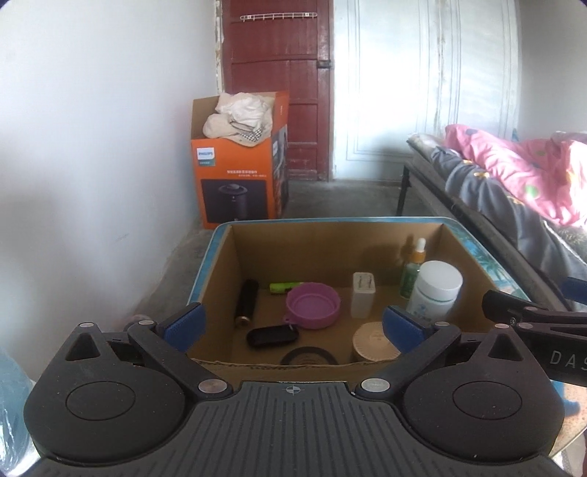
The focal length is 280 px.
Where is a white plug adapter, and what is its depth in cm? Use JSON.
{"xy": [363, 294], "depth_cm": 33.5}
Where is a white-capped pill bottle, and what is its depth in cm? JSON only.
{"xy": [434, 290], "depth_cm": 24.6}
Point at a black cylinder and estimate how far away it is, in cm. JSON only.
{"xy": [247, 301], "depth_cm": 37.3}
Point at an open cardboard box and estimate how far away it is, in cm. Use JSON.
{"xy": [323, 239], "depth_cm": 37.0}
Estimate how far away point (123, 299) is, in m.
0.865
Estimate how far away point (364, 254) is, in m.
0.380
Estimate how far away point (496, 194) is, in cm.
59.9
